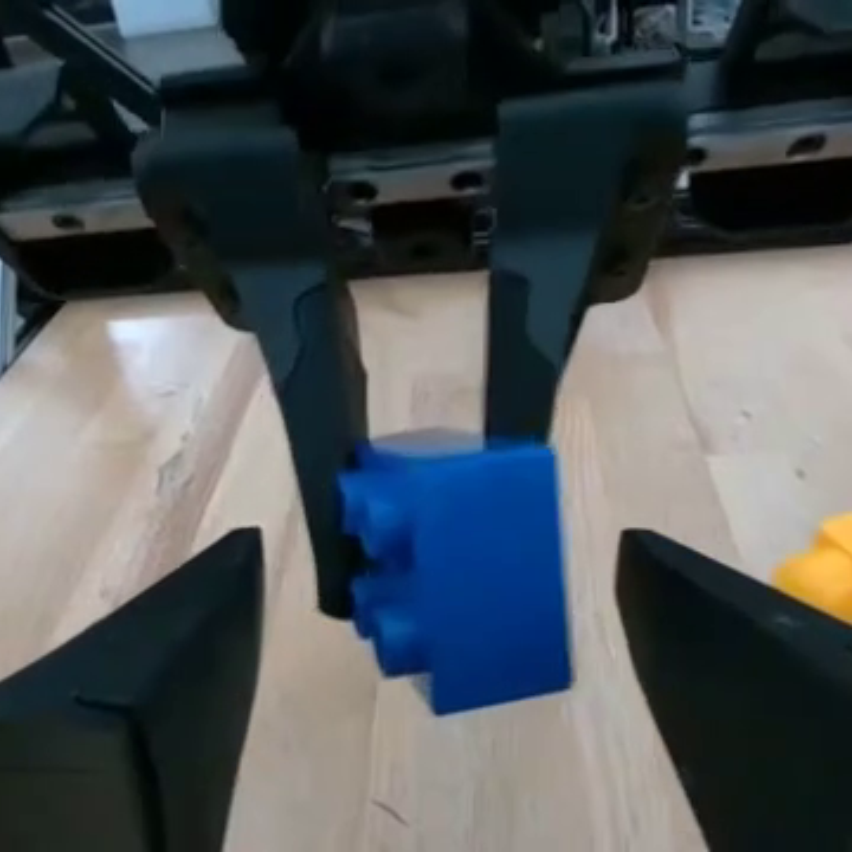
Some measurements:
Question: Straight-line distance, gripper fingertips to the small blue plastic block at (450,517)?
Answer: That's about 0.7 in.

